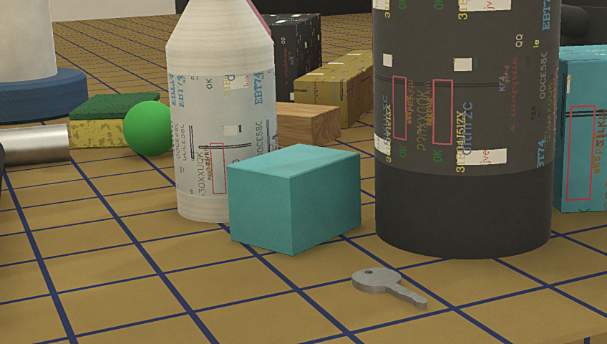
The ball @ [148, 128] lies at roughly 0.580 meters from the camera.
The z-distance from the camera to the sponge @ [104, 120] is 0.626 meters.
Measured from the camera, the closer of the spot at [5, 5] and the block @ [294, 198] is the block @ [294, 198].
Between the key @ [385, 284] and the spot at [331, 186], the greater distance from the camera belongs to the spot at [331, 186].
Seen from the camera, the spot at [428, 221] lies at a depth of 0.385 meters.
